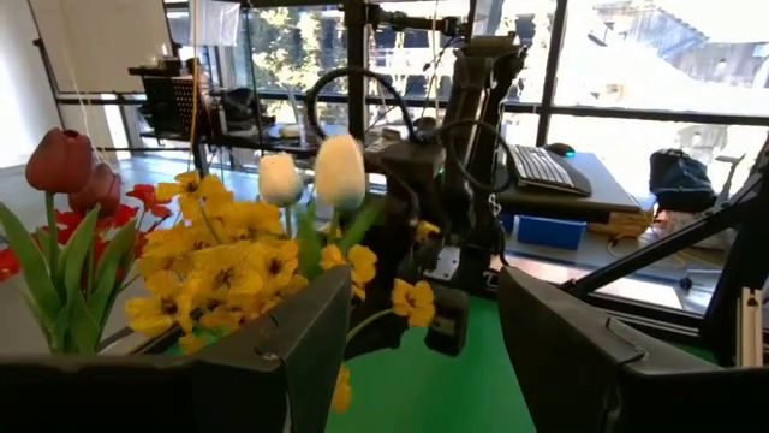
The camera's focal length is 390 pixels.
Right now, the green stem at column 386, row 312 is 0.190 m from the gripper tips.
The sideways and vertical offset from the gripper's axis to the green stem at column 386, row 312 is 0.012 m to the left and 0.109 m down.
